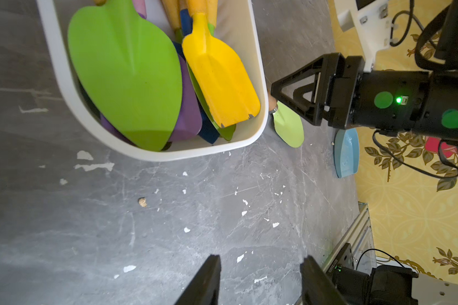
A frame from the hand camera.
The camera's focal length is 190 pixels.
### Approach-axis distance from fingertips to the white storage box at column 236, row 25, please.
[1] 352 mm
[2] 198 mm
[2] 198 mm

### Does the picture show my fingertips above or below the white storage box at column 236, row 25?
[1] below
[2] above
[1] below

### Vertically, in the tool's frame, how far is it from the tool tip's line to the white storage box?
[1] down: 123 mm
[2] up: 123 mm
[2] up: 123 mm

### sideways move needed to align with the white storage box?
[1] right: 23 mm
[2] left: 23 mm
[2] left: 23 mm

